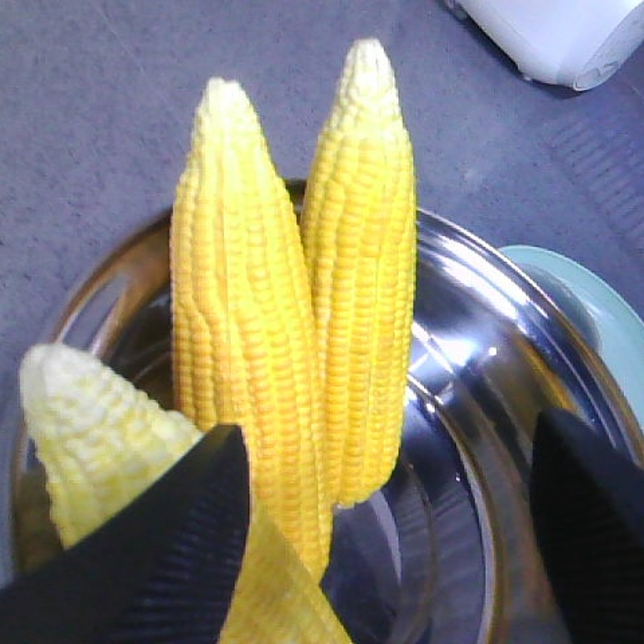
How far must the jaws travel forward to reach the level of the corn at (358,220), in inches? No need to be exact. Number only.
5

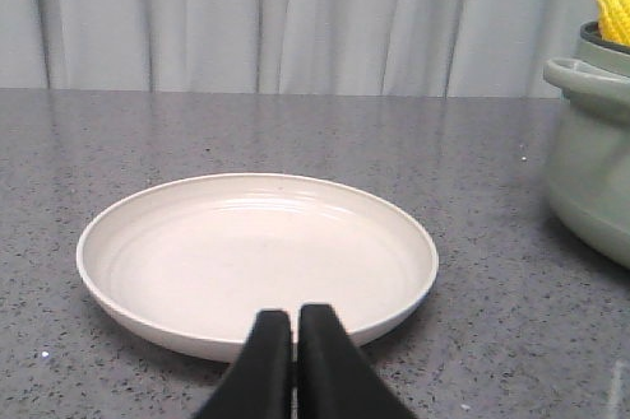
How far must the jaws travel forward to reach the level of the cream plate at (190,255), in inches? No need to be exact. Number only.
9

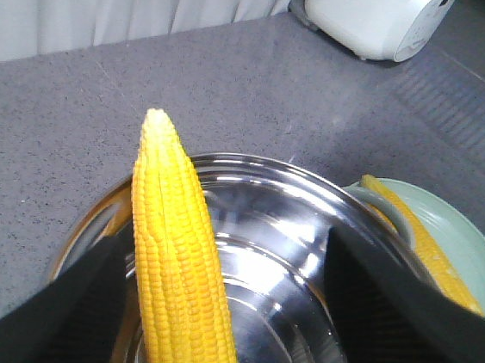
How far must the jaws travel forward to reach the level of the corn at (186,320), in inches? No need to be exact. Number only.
3

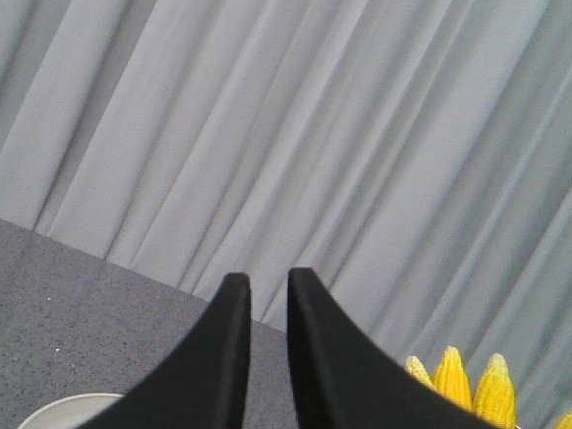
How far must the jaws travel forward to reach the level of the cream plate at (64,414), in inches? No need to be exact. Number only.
9

